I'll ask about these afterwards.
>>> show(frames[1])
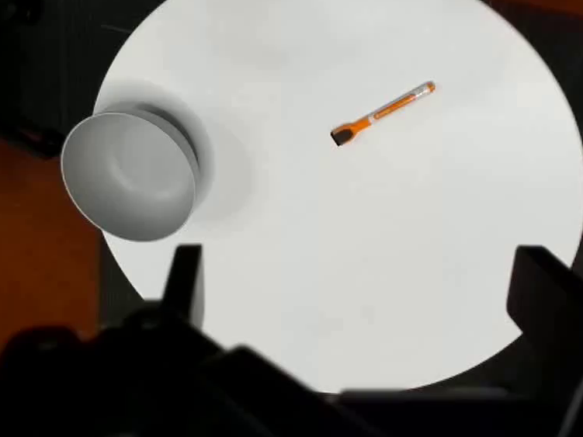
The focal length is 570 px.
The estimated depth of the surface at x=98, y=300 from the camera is 158.1 cm.
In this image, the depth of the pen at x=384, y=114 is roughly 62.8 cm.
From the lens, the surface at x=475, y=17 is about 56.7 cm away.
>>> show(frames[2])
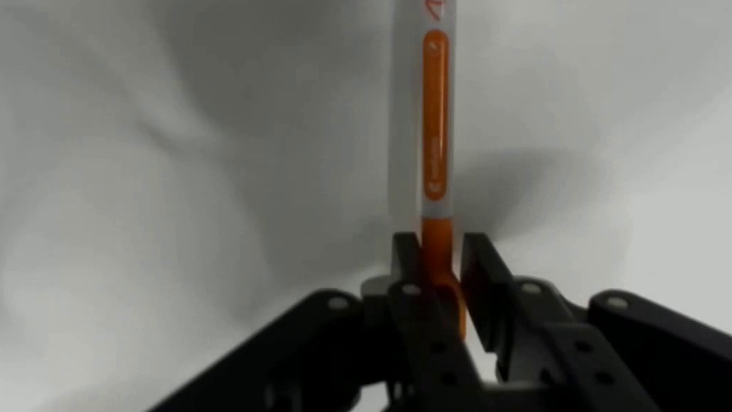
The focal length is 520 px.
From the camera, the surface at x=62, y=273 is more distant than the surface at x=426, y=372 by 9.4 cm.
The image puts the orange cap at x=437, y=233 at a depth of 16.4 cm.
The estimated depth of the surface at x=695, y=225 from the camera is 19.9 cm.
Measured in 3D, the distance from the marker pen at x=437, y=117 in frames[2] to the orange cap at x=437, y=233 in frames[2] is 3.6 cm.
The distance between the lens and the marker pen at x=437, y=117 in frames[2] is 15.6 cm.
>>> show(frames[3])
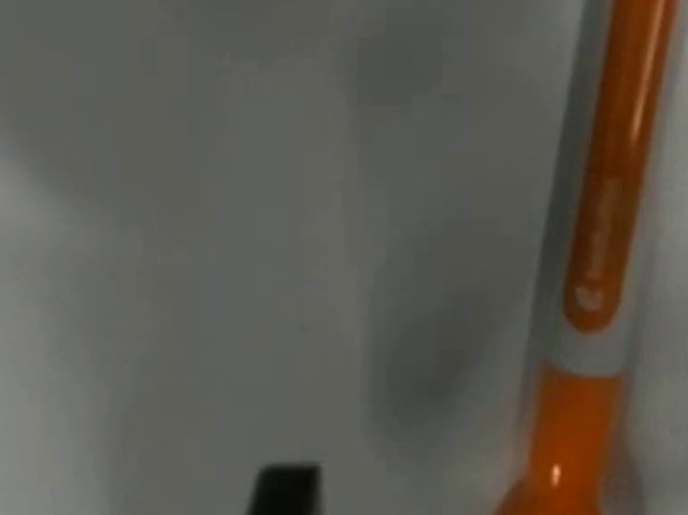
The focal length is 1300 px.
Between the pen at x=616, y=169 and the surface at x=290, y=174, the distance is 4.1 cm.
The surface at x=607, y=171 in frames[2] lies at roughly 18.9 cm from the camera.
